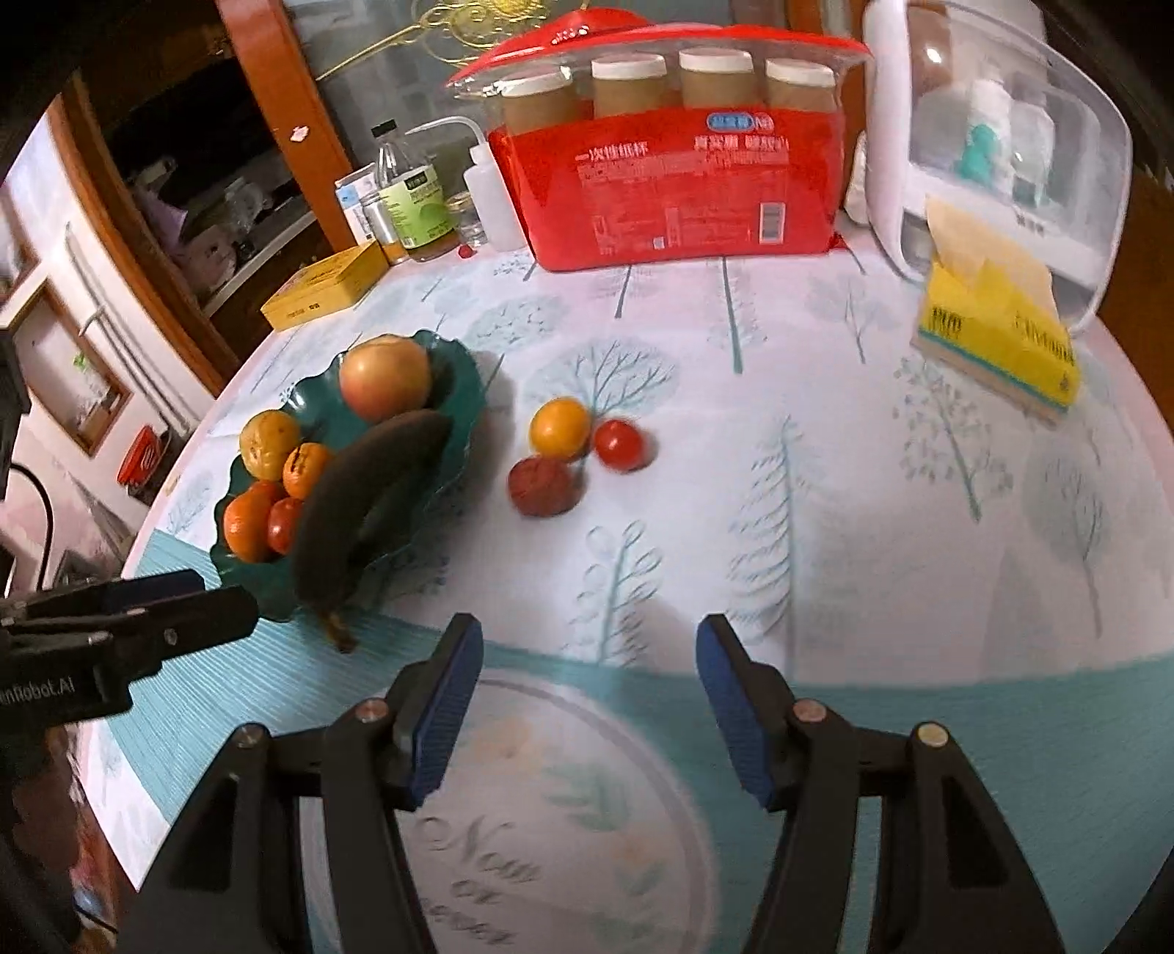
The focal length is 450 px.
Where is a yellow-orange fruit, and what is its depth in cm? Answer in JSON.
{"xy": [560, 428], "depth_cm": 23.2}
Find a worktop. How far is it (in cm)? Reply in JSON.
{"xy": [844, 529], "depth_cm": 19.5}
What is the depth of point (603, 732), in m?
0.170
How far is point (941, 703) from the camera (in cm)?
13.8
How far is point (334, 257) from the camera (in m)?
0.488
